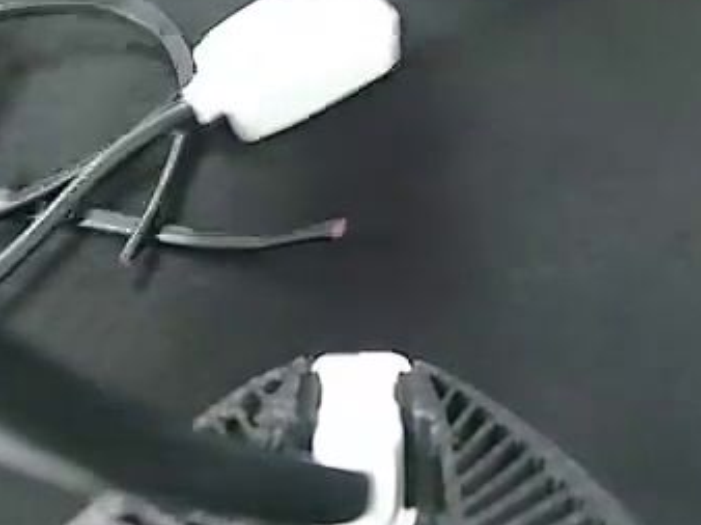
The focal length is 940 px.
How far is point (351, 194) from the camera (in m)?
0.241
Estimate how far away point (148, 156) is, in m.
0.247
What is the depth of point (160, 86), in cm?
25.6
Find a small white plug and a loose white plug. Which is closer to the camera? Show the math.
Small white plug: pixel (366, 453), depth ≈ 11.4 cm
Loose white plug: pixel (295, 48), depth ≈ 24.5 cm
Comparison: 11.4 < 24.5
Answer: small white plug
